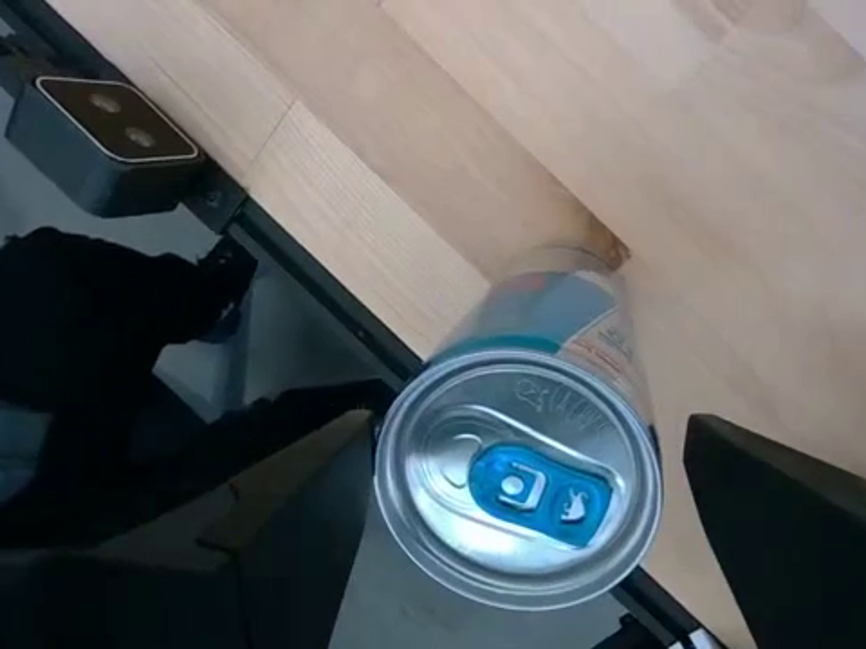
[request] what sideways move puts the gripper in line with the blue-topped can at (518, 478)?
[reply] 3 millimetres to the left.
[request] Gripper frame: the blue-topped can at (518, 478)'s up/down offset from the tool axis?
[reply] 6 millimetres down.
